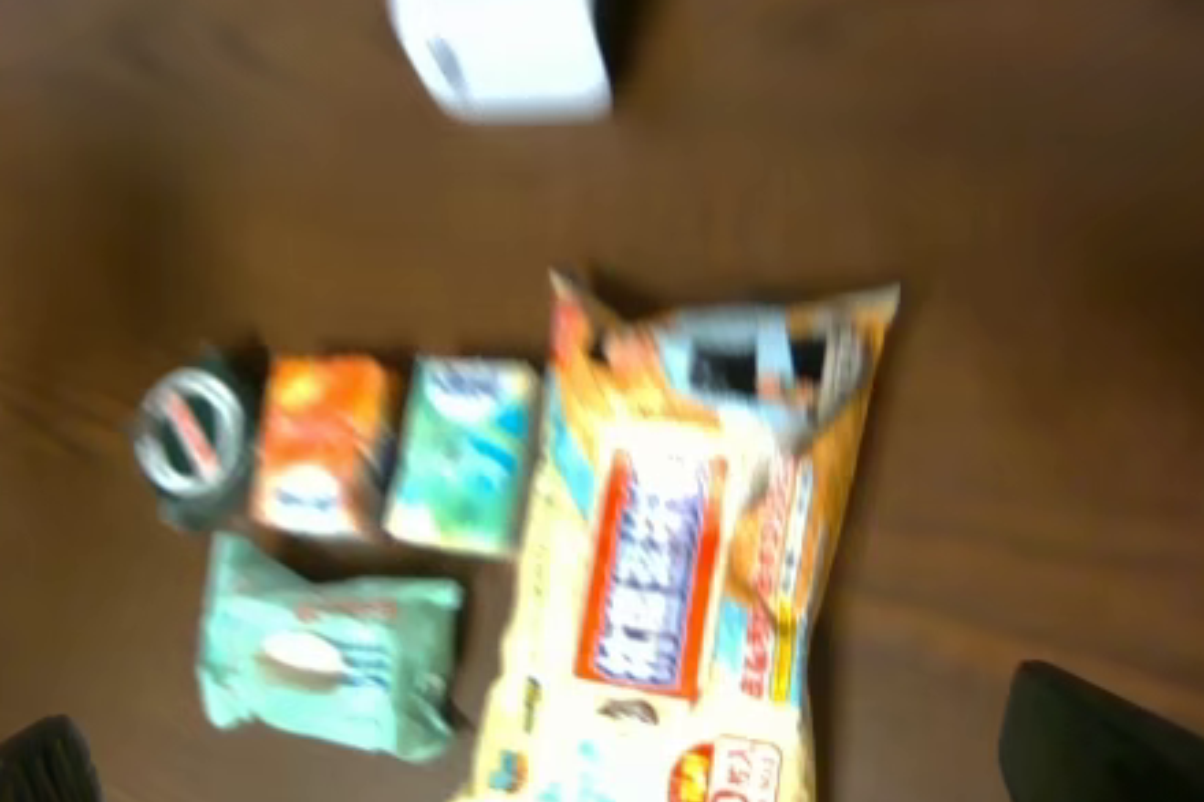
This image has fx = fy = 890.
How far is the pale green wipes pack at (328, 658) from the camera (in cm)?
34.9
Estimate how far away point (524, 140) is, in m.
0.402
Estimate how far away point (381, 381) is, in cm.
37.4
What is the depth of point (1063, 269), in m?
0.309
